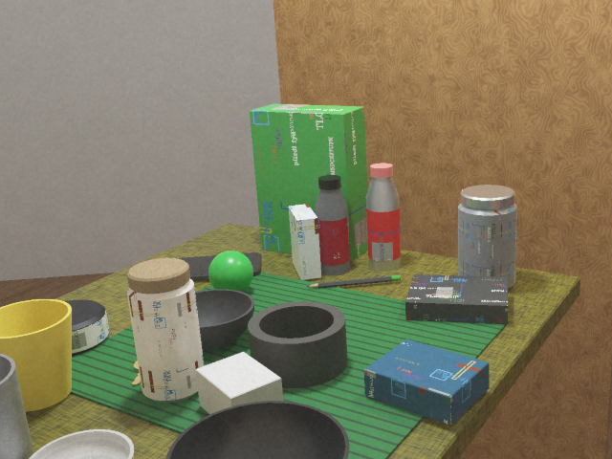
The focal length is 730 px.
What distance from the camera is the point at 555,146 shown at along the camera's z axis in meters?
1.09

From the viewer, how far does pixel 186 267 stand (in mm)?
689

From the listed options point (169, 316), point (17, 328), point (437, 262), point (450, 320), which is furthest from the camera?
point (437, 262)

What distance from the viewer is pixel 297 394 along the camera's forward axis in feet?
2.31

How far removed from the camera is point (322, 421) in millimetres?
578

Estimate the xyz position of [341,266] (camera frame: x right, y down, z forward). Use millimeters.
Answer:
(48, 50, 992)

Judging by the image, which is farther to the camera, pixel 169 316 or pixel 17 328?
pixel 17 328

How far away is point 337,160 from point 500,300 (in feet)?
1.01

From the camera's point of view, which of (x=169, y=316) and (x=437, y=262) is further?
(x=437, y=262)

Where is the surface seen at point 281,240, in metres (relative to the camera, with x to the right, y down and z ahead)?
(-0.036, 0.016, 1.089)

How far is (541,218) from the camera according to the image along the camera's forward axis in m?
1.13

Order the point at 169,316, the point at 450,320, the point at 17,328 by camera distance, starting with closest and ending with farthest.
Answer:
the point at 169,316, the point at 17,328, the point at 450,320

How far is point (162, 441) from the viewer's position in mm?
652

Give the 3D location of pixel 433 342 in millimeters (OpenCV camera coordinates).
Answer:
(137, 122, 783)

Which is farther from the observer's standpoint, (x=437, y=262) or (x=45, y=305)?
(x=437, y=262)

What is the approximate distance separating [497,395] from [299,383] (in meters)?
0.19

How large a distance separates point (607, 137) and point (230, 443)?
73.5 cm

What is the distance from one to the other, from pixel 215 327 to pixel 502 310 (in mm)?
315

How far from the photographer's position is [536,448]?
126.0cm

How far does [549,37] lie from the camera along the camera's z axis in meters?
1.05

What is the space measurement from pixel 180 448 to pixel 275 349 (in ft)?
0.56

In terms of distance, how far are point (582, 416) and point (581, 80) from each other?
54.8 cm

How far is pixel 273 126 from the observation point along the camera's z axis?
103.5 cm
